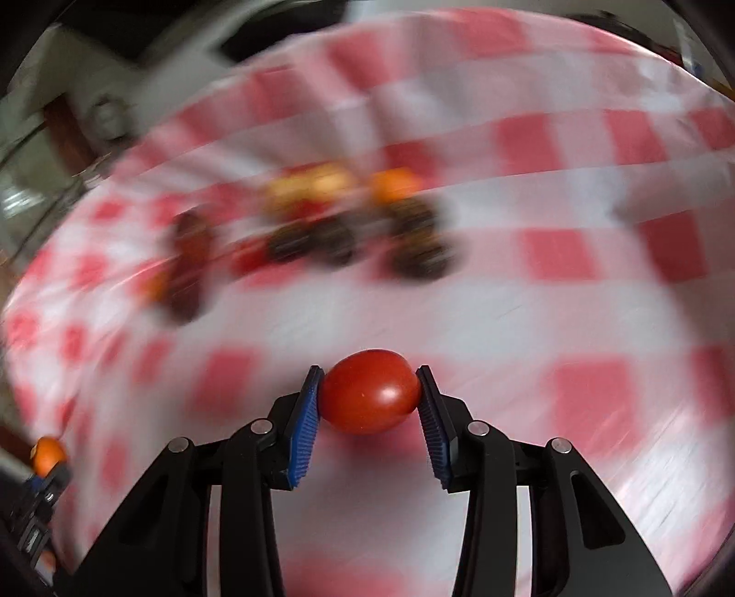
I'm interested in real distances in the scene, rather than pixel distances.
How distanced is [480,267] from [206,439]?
0.221m

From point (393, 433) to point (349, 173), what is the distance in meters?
0.240

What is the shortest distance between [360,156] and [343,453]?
0.816ft

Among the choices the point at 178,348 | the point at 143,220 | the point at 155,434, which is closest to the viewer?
the point at 155,434

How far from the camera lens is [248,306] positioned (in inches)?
8.72

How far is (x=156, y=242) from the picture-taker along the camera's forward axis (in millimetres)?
316

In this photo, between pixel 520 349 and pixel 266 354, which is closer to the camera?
pixel 520 349

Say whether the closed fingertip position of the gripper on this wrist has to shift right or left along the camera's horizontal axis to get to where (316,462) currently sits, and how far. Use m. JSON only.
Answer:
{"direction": "left", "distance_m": 0.029}

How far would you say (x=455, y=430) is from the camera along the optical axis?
0.079 meters

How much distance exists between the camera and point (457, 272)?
0.185 m

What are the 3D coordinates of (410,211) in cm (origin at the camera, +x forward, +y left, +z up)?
(20.7, -3.2, 7.2)

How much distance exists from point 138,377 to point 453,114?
0.383 metres

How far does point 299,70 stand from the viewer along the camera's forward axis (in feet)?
0.575

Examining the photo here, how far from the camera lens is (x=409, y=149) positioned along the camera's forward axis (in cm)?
22.9

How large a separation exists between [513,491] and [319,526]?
10.5 cm

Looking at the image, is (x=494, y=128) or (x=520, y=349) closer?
(x=520, y=349)

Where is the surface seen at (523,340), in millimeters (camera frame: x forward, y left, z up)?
(142, -87, -20)

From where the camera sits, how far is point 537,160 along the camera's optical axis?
19.1 cm

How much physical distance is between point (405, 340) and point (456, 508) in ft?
0.321

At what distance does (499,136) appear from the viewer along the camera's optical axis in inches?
7.71

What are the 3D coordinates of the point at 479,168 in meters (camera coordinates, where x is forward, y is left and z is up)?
(0.221, -0.100, 0.124)

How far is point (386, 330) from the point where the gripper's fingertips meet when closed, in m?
0.049

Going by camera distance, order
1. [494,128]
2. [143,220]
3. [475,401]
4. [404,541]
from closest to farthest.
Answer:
1. [404,541]
2. [475,401]
3. [494,128]
4. [143,220]

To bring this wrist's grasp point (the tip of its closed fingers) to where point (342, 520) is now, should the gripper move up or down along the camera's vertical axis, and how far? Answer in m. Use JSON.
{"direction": "down", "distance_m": 0.068}

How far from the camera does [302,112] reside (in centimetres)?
21.1

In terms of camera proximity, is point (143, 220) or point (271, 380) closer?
point (271, 380)

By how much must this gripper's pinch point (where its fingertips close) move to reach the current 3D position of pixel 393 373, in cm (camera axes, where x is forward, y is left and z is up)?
(-2.9, -0.8, 1.2)
